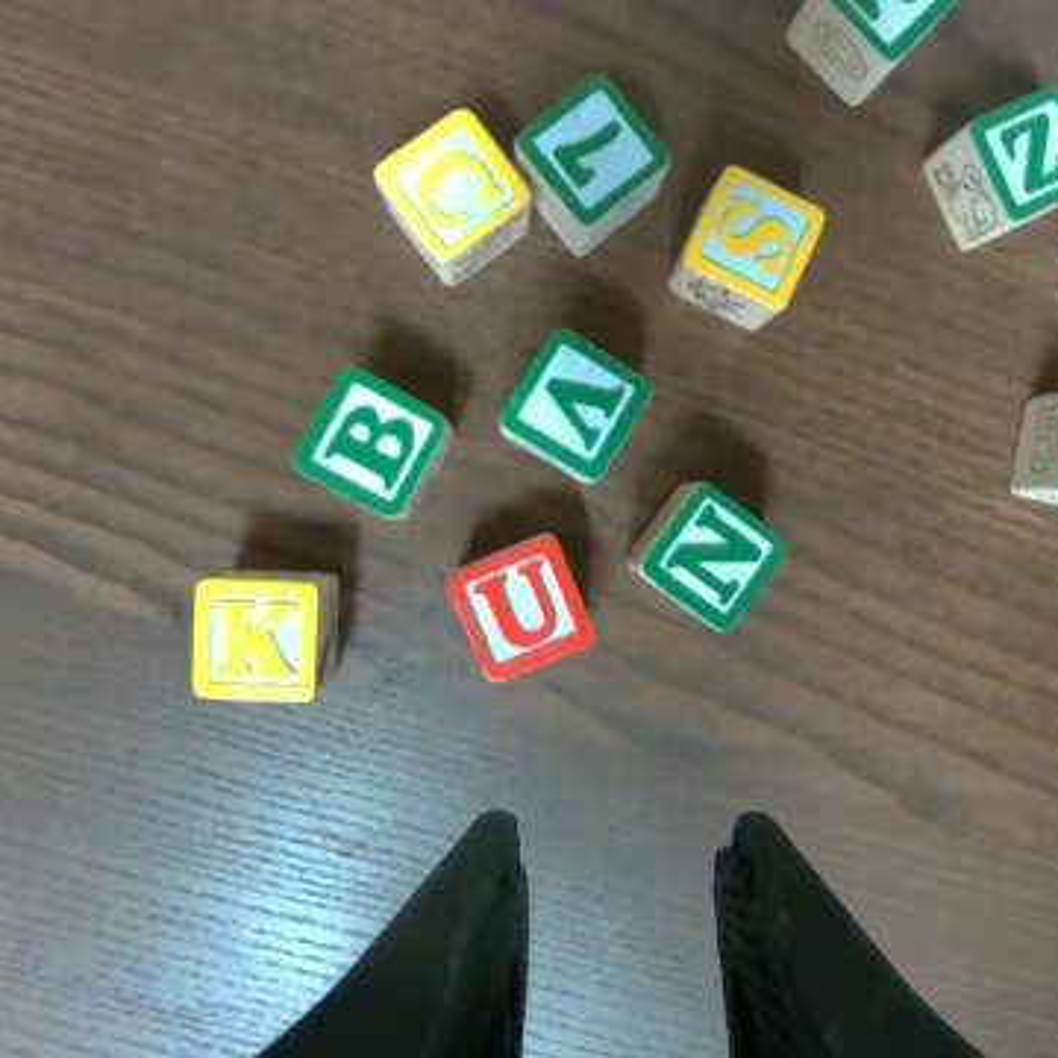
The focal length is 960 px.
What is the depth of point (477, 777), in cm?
27.5
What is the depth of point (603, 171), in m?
0.24
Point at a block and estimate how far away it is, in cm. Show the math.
Pixel: (454, 189)
Edge pixels: (405, 234), (506, 162)
Size in pixels = √((506 - 405)² + (234 - 162)²) = 124 px
Physical size ≈ 3.1 cm
Distance = focal length × physical size / size in pixels = 960 × 3.1 / 124 = 24.0 cm
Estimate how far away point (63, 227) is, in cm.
26.0
